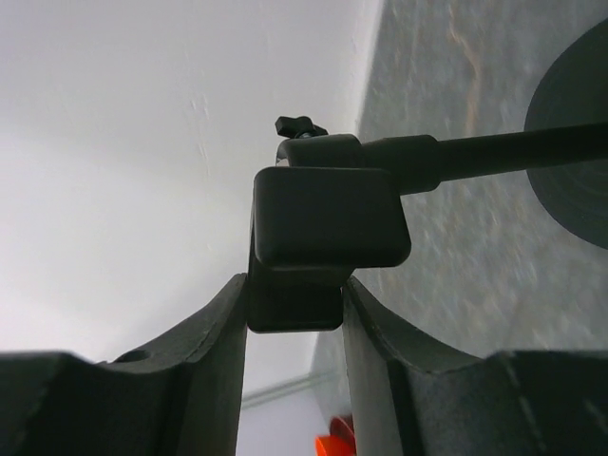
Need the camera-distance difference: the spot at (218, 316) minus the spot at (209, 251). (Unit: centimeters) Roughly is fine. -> -47cm.
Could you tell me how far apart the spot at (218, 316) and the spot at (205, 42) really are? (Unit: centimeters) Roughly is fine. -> 34cm.
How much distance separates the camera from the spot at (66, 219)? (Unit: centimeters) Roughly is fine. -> 45cm.
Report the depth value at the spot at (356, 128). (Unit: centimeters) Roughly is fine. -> 45cm.
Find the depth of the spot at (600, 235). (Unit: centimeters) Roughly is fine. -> 19cm.
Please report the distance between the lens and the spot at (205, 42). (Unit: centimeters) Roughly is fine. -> 36cm.
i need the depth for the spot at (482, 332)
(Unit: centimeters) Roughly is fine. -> 31cm.
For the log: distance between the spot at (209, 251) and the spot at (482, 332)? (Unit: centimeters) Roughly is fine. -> 39cm.
